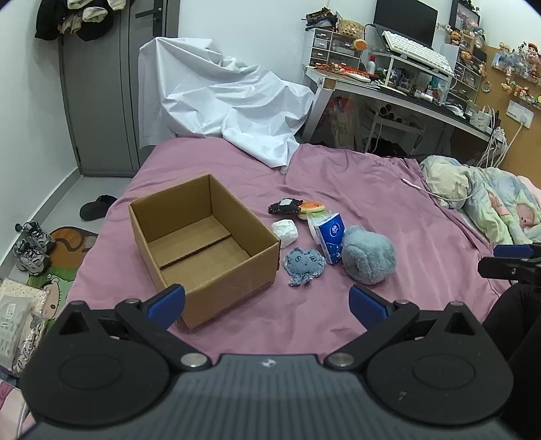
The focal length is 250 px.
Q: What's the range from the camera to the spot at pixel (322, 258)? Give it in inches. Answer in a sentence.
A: In this image, the depth of the spot at pixel (322, 258) is roughly 15.4 inches.
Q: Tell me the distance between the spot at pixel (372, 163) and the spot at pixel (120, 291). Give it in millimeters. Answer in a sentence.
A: The Euclidean distance from the spot at pixel (372, 163) to the spot at pixel (120, 291) measures 741 millimeters.
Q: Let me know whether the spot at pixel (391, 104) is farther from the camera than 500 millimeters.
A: yes
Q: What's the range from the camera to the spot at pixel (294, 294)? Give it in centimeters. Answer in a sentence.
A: Measured from the camera, the spot at pixel (294, 294) is 36.5 centimeters away.
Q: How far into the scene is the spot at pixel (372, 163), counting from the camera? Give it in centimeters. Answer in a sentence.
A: Measured from the camera, the spot at pixel (372, 163) is 72.3 centimeters away.
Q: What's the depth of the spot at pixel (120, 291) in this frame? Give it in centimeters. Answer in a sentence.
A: The spot at pixel (120, 291) has a depth from the camera of 33.0 centimeters.
